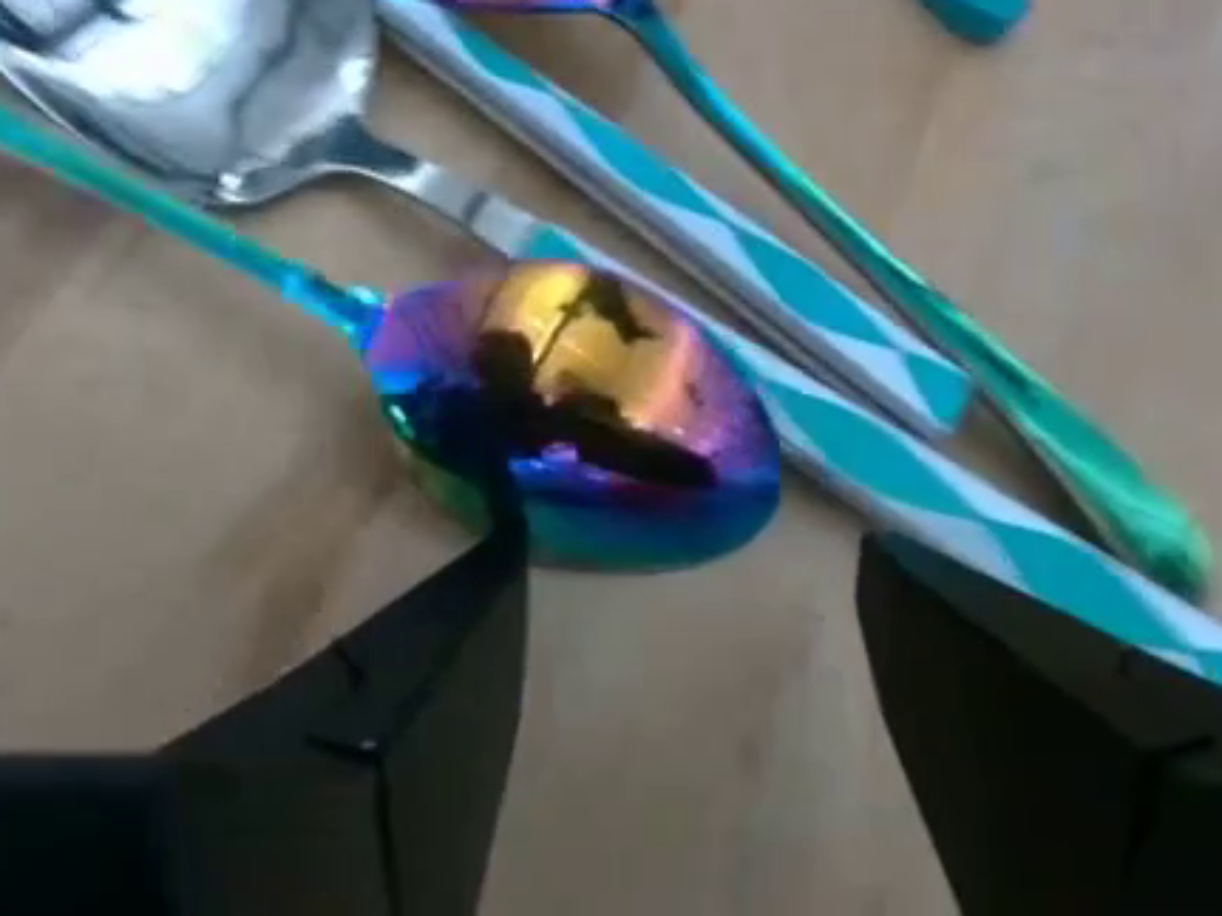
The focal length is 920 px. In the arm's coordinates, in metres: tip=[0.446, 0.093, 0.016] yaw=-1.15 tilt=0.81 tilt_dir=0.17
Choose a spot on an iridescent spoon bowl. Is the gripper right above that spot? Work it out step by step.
Iridescent spoon bowl: pixel (574, 429)
Going straight down, the gripper lands at: (691, 564)
Error right in the image ≈ -0.017 m
Error up in the image ≈ 0.010 m
Image right, in the arm's axes = (cos(yaw), sin(yaw)) = (cos(-1.15), sin(-1.15)) = (0.408, -0.913)
Image up, in the arm's axes = (-sin(yaw), cos(yaw)) = (0.913, 0.408)
Move = error right × image right + error up × image up = -0.017 × (0.408, -0.913) + 0.010 × (0.913, 0.408) = (0.002, 0.020) m
New position = tip + move = (0.446, 0.093) + (0.002, 0.020) = (0.448, 0.113) m
Distance to move = √(0.002² + 0.020²) = 0.02010 m
Lined up (within 0.02 m)? 0.02010 ≥ 0.02, so no
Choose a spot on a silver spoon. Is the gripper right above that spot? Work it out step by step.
Silver spoon: pixel (174, 38)
Going straight down, the gripper lands at: (691, 564)
Error right in the image ≈ -0.068 m
Error up in the image ≈ 0.061 m
Image right, in the arm's axes = (cos(yaw), sin(yaw)) = (cos(-1.15), sin(-1.15)) = (0.408, -0.913)
Image up, in the arm's axes = (-sin(yaw), cos(yaw)) = (0.913, 0.408)
Move = error right × image right + error up × image up = -0.068 × (0.408, -0.913) + 0.061 × (0.913, 0.408) = (0.028, 0.087) m
New position = tip + move = (0.446, 0.093) + (0.028, 0.087) = (0.474, 0.180) m
Distance to move = √(0.028² + 0.087²) = 0.091 m
Lined up (within 0.02 m)? 0.091 ≥ 0.02, so no
